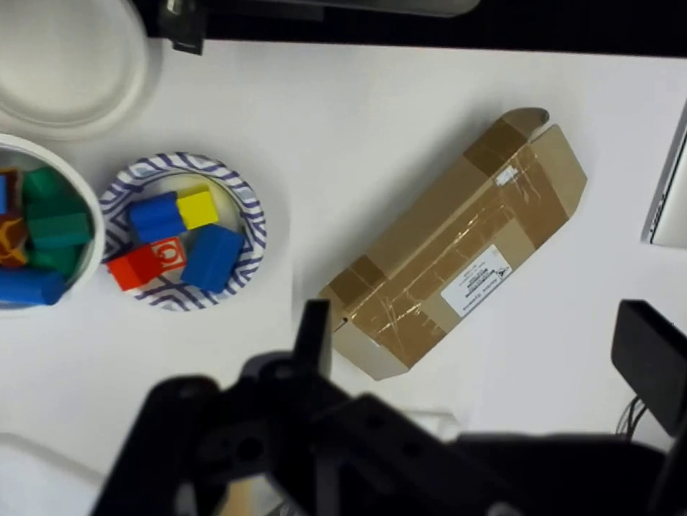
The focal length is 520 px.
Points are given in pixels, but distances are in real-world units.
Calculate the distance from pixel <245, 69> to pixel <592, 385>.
Approximately 60.7 cm.
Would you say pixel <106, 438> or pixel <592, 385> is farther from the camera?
Looks like pixel <592, 385>.
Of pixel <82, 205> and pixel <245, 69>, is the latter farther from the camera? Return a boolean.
true
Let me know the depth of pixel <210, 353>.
The camera is 57.7 cm from pixel <210, 353>.
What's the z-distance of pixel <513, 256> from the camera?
57.3 cm from the camera.
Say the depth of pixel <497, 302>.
It's roughly 63.8 cm from the lens.
